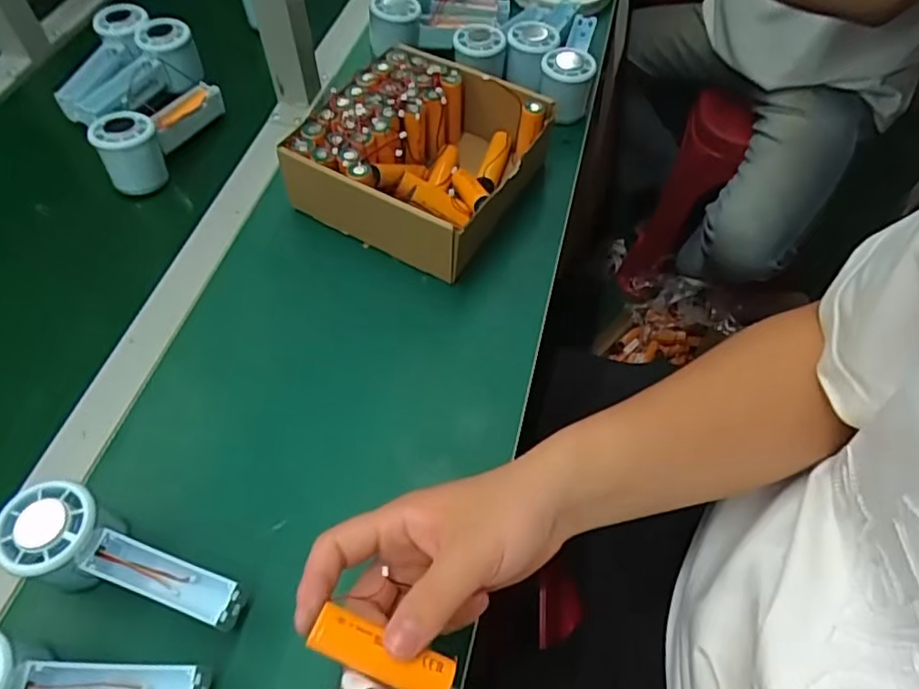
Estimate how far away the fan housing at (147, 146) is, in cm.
61.5
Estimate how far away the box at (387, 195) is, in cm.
58.8
